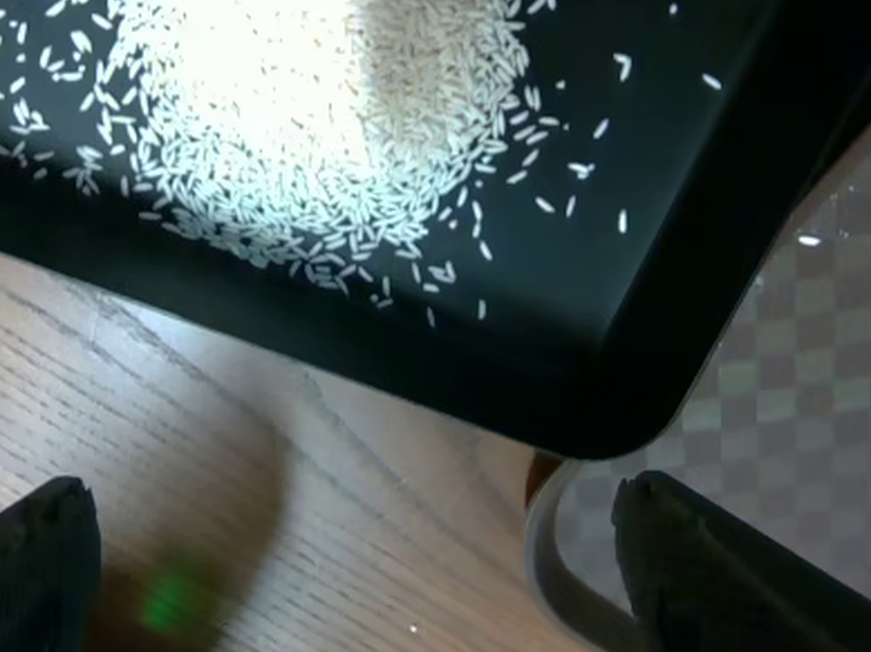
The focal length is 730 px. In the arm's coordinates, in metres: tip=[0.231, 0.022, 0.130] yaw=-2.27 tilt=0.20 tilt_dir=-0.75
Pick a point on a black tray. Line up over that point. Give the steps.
Black tray: at (565, 375)
Going straight down, the gripper lands at: (343, 253)
Gap right in the picture: about 0.073 m
Gap up in the picture: about -0.039 m
Picture right, in the arm's axes = (cos(yaw), sin(yaw)) = (cos(-2.27), sin(-2.27)) = (-0.644, -0.765)
Picture up, in the arm's axes = (-sin(yaw), cos(yaw)) = (0.765, -0.644)
Move = gap right * picture right + gap up * picture up = 0.073 * (-0.644, -0.765) + (-0.039) * (0.765, -0.644) = (-0.077, -0.031) m
Goal = tip + move = (0.231, 0.022) + (-0.077, -0.031) = (0.154, -0.009) m
Distance to move = sqrt((-0.077)^2 + (-0.031)^2) = 0.083 m
Lined up before the move (within 0.02 m)? 0.083 >= 0.02, so no
